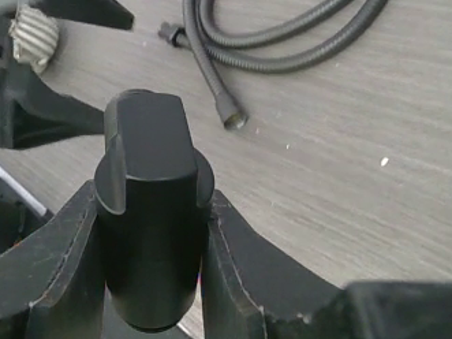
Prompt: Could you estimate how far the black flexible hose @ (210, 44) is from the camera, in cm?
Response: Looks like 52.2 centimeters.

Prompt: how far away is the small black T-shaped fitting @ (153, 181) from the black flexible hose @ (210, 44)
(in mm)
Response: Roughly 438 millimeters.

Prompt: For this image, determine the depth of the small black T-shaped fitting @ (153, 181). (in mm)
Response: Somewhere near 97 millimeters.

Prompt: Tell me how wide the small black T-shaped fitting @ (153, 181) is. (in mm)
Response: Roughly 22 millimeters.

